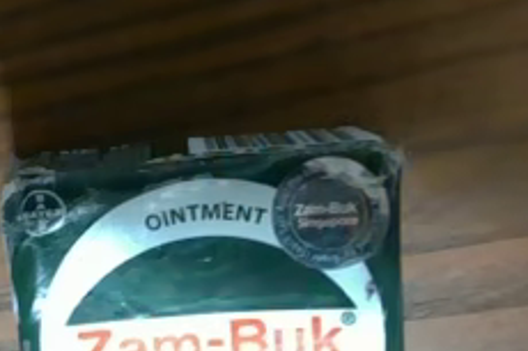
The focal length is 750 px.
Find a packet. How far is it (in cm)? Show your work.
Pixel: (203, 258)
Edges: (21, 337), (399, 312)
Size in the image = √((399 - 21)² + (337 - 312)²) = 379 px
True size ≈ 6.1 cm
Distance from the camera = focal length · true size / size in the image = 750 · 6.1 / 379 = 12.1 cm
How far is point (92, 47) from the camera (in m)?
0.134
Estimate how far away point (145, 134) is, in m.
0.137
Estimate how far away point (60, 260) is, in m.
0.118
